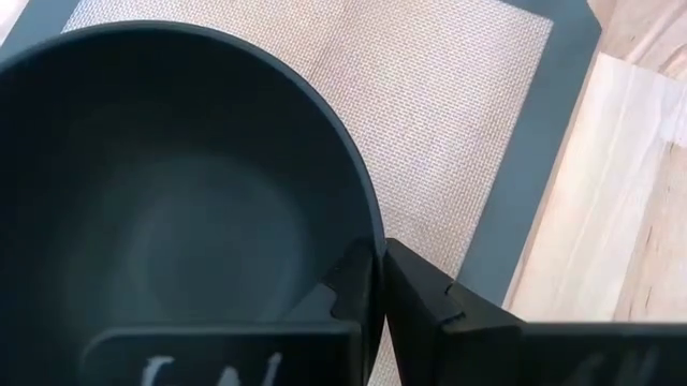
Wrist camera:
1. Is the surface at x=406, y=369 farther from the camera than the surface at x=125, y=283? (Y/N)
N
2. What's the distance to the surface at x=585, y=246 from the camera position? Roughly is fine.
17 cm
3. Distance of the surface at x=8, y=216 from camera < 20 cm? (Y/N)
Y
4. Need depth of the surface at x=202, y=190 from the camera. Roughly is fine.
15 cm
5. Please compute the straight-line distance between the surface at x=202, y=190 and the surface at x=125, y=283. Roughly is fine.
5 cm
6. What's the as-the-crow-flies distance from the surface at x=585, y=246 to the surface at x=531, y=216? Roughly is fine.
3 cm
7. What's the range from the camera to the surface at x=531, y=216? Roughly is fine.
18 cm
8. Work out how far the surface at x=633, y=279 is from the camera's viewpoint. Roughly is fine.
17 cm
